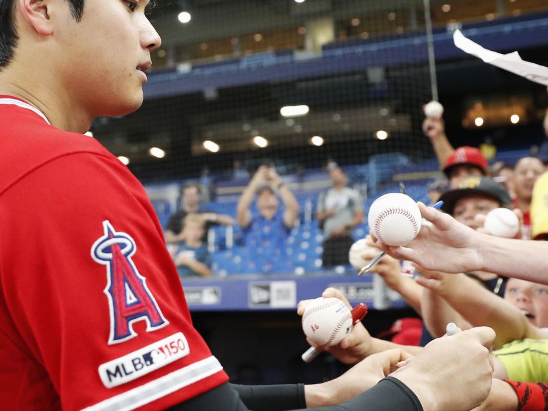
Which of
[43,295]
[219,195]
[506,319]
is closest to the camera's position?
[43,295]

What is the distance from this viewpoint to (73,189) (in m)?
0.79

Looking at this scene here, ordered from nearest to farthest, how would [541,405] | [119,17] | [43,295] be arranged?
[43,295]
[119,17]
[541,405]

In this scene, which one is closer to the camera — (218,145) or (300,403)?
(300,403)

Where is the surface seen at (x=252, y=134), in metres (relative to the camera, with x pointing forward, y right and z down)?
(14.11, -0.42, -1.39)

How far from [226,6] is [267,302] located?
9767 millimetres

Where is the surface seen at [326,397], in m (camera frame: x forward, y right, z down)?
(1.26, 0.09, 0.33)

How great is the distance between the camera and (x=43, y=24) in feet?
3.44

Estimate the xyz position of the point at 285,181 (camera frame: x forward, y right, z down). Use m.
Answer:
(10.85, 0.17, -0.37)

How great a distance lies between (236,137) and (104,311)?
44.6 feet

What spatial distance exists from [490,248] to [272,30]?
13865mm

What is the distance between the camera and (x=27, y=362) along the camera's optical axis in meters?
0.84

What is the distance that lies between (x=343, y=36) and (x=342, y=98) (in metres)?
2.09

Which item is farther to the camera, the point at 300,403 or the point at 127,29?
the point at 300,403

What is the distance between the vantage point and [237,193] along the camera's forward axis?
11.5 meters

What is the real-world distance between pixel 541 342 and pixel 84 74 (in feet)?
5.43

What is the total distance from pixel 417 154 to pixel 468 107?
4866 millimetres

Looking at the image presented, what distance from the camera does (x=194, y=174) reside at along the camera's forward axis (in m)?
13.2

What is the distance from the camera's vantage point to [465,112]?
14873mm

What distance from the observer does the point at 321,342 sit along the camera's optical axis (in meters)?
1.54

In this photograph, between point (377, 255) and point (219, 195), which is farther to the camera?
point (219, 195)

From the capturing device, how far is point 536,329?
240cm

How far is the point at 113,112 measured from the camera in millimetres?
1152
